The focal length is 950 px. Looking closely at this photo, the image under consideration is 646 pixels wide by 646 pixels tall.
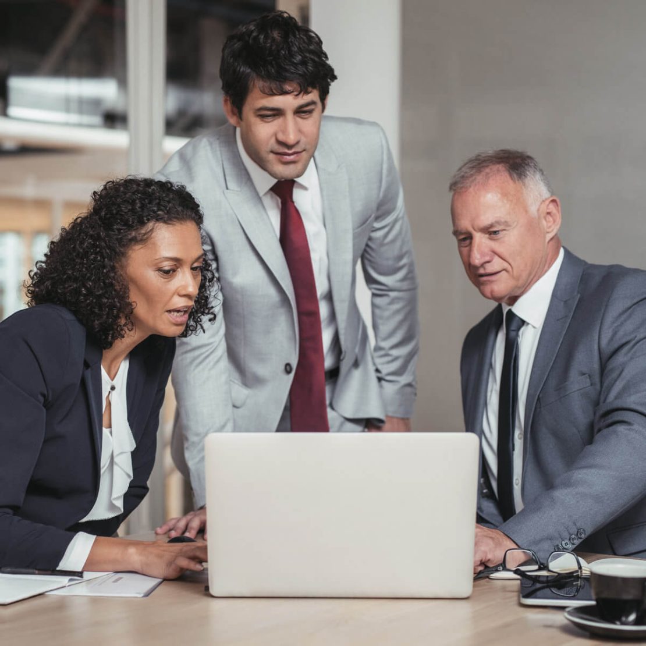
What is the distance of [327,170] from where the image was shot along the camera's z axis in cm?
258

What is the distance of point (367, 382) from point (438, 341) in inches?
38.5

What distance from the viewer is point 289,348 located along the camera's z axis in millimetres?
2539

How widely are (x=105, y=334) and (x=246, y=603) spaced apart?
742 millimetres

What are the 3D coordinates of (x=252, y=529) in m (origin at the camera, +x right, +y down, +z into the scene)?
(-0.11, 0.33, 1.51)

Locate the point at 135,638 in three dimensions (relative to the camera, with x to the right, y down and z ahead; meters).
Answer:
(-0.26, 0.44, 1.33)

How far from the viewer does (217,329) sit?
2.47 meters

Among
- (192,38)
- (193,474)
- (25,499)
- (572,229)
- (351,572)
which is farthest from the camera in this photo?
(192,38)

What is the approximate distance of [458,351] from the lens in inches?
141

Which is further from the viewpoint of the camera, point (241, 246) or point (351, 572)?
point (241, 246)

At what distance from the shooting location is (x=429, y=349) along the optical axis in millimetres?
3639

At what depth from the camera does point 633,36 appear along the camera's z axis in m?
3.24

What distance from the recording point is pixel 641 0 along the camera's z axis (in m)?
3.23

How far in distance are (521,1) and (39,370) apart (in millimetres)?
2427

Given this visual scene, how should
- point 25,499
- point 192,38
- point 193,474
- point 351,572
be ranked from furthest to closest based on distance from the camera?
point 192,38
point 193,474
point 25,499
point 351,572

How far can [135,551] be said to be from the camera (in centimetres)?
171

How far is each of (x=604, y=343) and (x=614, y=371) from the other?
8cm

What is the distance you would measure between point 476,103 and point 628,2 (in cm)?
62

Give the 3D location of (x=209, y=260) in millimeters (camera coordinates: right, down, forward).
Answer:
(-298, -164, 2490)

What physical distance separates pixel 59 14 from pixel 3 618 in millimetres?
4618

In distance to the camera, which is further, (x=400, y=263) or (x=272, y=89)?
(x=400, y=263)

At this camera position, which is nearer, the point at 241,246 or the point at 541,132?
the point at 241,246

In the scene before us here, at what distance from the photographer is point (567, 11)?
338 centimetres
